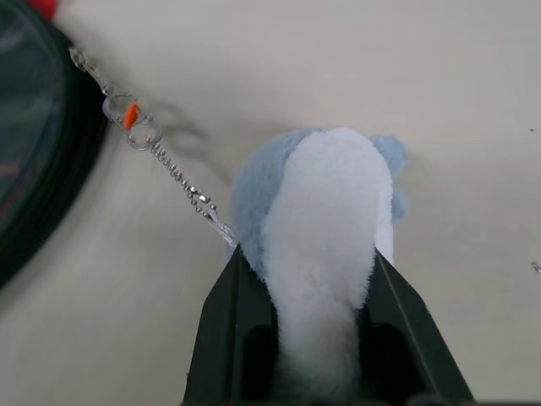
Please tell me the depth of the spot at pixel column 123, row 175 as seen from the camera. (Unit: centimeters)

Approximately 15.2cm

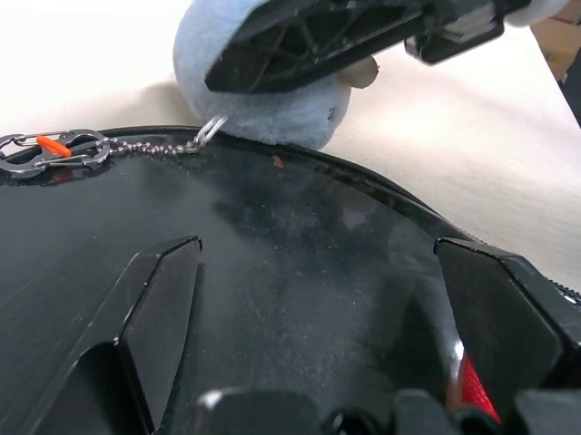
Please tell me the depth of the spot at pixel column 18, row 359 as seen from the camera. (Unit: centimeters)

Approximately 8.5cm

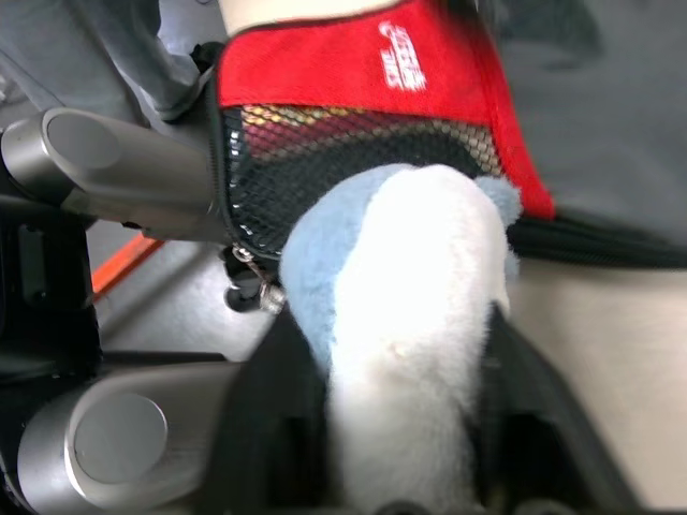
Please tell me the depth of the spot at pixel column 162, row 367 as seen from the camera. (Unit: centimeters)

Approximately 31.6cm

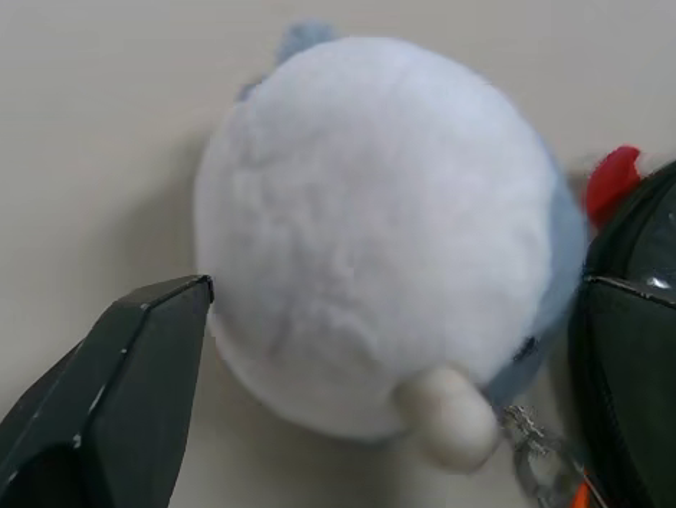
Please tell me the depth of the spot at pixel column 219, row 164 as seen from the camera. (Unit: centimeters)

Approximately 10.6cm

